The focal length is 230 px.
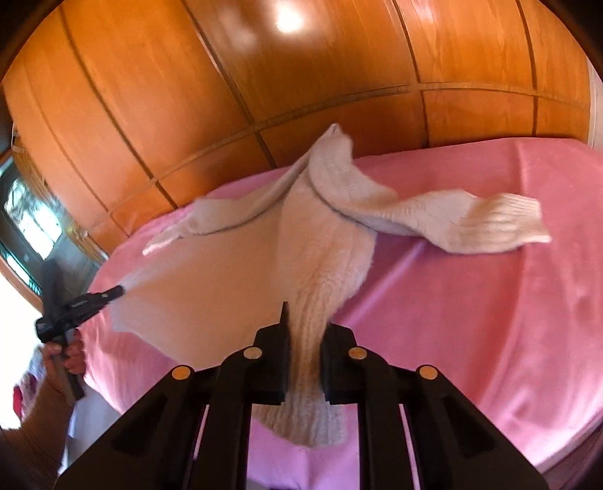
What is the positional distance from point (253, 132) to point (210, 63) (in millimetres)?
218

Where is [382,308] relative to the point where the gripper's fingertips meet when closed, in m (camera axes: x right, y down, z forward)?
(0.092, 0.027, 0.114)

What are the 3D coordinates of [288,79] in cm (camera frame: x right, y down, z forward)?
(-2.5, -37.6, 40.1)

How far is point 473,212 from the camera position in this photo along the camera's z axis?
0.250 m

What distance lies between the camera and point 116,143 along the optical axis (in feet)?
1.680

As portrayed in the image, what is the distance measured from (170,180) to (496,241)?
821 mm

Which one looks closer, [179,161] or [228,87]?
[228,87]

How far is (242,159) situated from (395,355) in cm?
57.0

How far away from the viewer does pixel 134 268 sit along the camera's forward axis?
0.530 m

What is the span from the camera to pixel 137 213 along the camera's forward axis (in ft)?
2.468

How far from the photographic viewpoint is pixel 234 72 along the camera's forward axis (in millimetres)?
389

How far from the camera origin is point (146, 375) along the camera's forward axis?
0.919ft

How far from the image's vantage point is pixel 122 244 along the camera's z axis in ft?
2.339

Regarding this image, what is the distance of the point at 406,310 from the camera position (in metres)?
0.230

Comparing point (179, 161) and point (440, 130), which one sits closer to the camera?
point (440, 130)

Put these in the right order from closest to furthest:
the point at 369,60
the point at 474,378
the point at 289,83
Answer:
the point at 474,378, the point at 369,60, the point at 289,83

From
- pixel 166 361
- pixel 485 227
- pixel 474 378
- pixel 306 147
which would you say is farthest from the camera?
pixel 306 147

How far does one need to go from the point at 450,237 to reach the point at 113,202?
1.088m

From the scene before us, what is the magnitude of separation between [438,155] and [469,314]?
33.5 cm

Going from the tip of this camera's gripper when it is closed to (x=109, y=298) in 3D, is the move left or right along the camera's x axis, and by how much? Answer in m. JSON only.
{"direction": "left", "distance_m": 0.330}

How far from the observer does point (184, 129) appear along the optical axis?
0.502 m

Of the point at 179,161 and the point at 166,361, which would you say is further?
the point at 179,161

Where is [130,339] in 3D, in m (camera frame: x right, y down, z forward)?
(-0.346, 0.178, 0.350)

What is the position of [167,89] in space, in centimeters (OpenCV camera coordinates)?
(-33.9, -41.3, 40.7)

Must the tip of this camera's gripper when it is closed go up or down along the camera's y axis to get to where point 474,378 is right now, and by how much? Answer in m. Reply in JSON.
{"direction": "down", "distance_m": 0.086}

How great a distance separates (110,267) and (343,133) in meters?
0.885

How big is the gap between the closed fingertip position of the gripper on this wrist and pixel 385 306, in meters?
0.151
